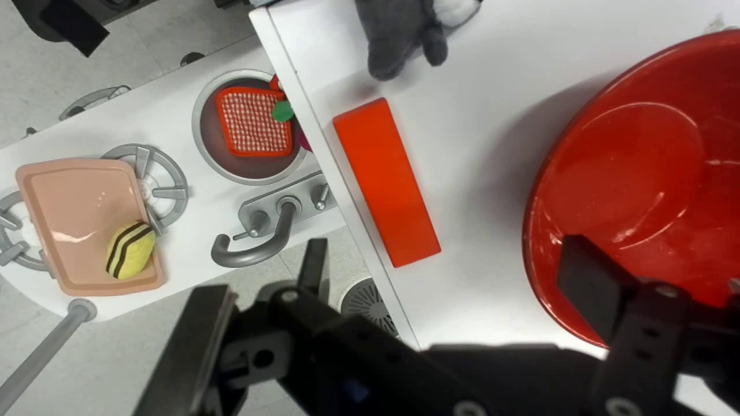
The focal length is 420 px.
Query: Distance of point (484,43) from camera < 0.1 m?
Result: no
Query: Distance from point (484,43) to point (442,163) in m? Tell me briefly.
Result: Estimated: 0.064 m.
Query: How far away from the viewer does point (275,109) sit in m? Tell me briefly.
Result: Roughly 0.592 m.
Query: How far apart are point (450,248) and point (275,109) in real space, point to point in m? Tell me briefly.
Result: About 0.416 m, straight-line.
